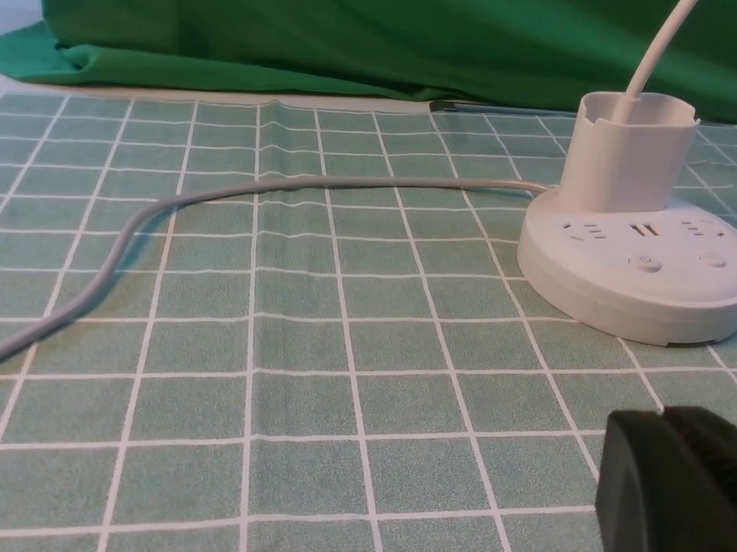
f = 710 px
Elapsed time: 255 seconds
<question>Estimate the extra distance from the camera to the spot at [281, 383] compared with the spot at [301, 488]. I need it in mm.</question>
<answer>Roughly 44 mm</answer>
<question>What is the depth value of the cup-shaped holder near [627, 153], in mm?</question>
<answer>Roughly 387 mm</answer>
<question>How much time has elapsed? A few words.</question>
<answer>255 seconds</answer>
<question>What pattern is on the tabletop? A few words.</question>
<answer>A grid of white lines</answer>
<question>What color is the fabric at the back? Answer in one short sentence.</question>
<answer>The fabric at the back is green.</answer>
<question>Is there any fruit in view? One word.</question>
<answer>No</answer>
